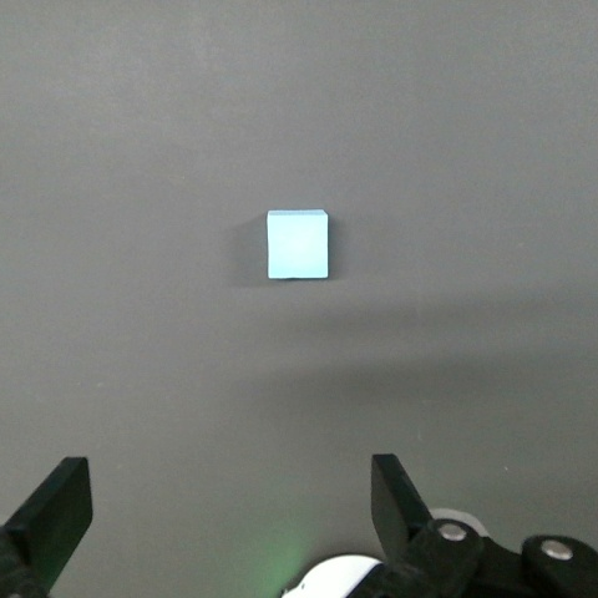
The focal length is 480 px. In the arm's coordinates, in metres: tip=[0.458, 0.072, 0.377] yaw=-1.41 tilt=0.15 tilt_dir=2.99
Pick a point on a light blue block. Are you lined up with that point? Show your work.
Light blue block: pixel (297, 231)
Going straight down, the gripper lands at: (269, 282)
Error right in the picture: about 0.030 m
Error up in the picture: about 0.060 m
Picture right, in the arm's axes = (cos(yaw), sin(yaw)) = (cos(-1.41), sin(-1.41)) = (0.160, -0.987)
Picture up, in the arm's axes = (-sin(yaw), cos(yaw)) = (0.987, 0.160)
Move = error right * picture right + error up * picture up = 0.030 * (0.160, -0.987) + 0.060 * (0.987, 0.160) = (0.064, -0.020) m
Goal = tip + move = (0.458, 0.072) + (0.064, -0.020) = (0.522, 0.052) m
Distance to move = sqrt(0.064^2 + (-0.020)^2) = 0.067 m
Lined up (within 0.02 m)? 0.067 >= 0.02, so no
